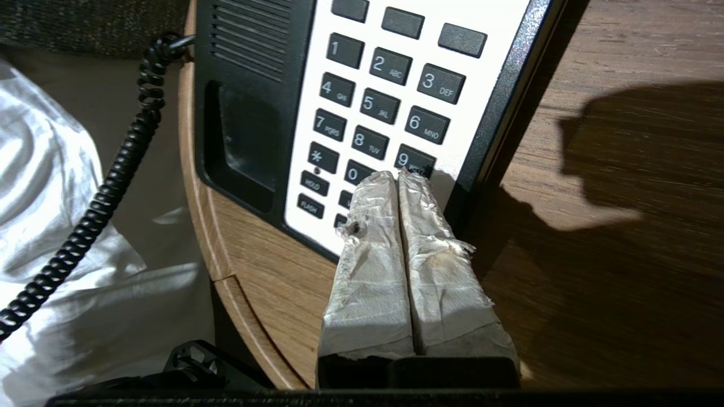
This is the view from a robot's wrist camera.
viewer distance to the spot at column 262, row 230 ... 0.235m
the spot at column 246, row 314 distance to camera ... 0.256m
distance from camera to the spot at column 405, row 124 ... 0.136m
the spot at column 115, row 78 depth (from camera) ... 0.467m
the spot at column 103, row 31 z-depth ... 0.419m
3D dist the spot at column 103, row 31 to the spot at column 116, row 89 ... 0.075m
camera range to the spot at column 116, row 89 ... 0.472m
the spot at column 379, row 360 distance from lens ... 0.069m
